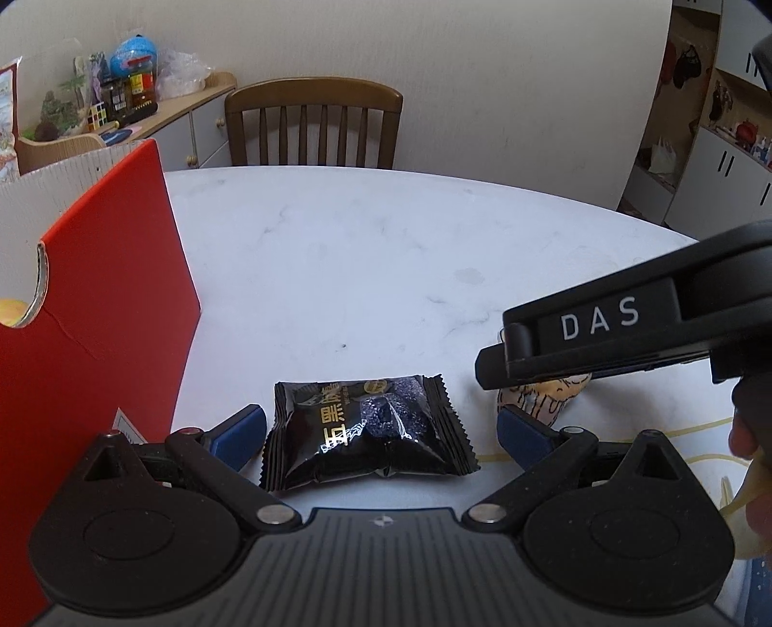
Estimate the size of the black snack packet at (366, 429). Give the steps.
Physical size ≈ 7.9 cm
Endpoints: (266, 438), (460, 421)
Size in pixels = √((460 - 266)² + (438 - 421)²) = 195 px
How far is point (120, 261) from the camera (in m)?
0.107
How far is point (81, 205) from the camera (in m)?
0.080
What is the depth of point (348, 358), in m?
0.187
